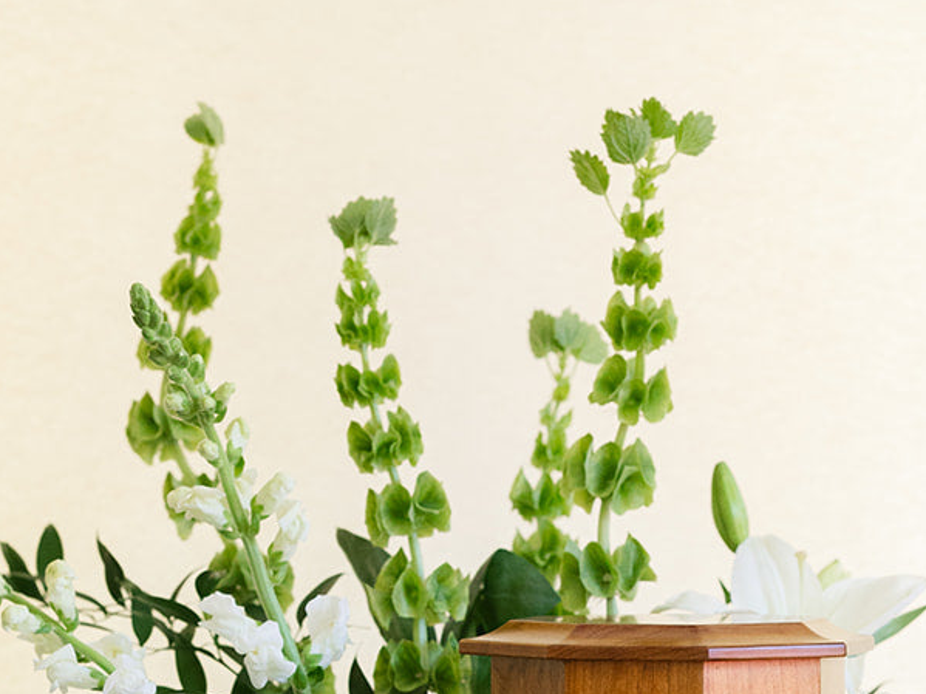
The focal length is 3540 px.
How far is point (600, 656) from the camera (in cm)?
178.5
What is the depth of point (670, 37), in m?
2.634
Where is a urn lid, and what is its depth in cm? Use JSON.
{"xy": [665, 639], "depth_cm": 177.7}
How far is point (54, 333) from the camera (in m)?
2.592
